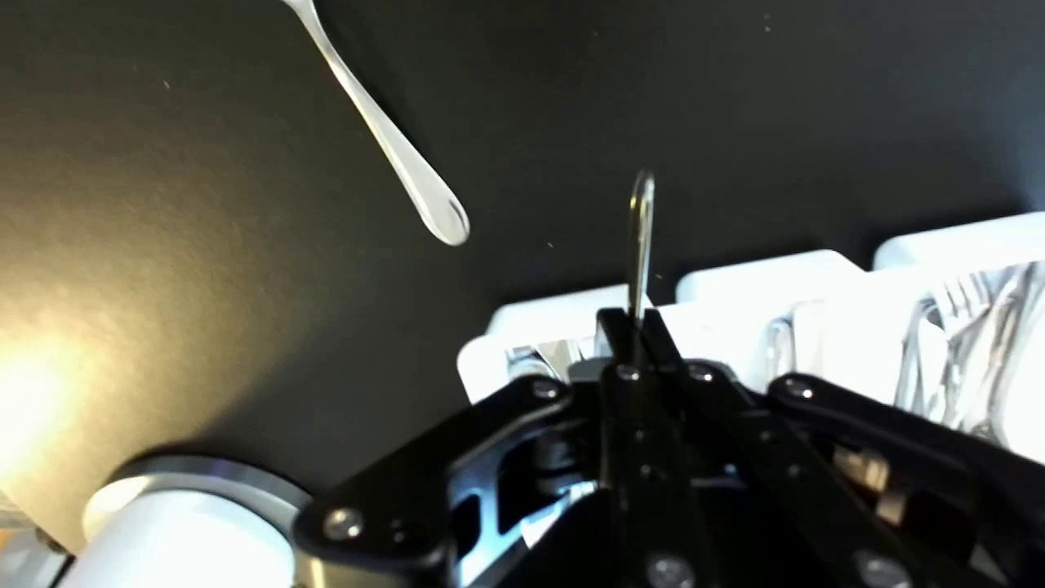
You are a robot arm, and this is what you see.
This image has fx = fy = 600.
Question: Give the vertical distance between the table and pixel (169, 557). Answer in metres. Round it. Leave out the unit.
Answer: 0.06

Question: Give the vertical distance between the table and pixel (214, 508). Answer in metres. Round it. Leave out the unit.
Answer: 0.03

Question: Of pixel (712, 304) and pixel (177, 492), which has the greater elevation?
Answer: pixel (712, 304)

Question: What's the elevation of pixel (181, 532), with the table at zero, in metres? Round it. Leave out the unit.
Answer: 0.05

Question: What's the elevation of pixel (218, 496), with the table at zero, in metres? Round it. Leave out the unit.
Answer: 0.02

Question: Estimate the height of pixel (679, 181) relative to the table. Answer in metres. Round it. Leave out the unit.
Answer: 0.00

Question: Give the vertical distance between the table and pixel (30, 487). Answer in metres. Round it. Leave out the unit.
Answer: 0.00

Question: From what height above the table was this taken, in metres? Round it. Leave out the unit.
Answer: 0.25

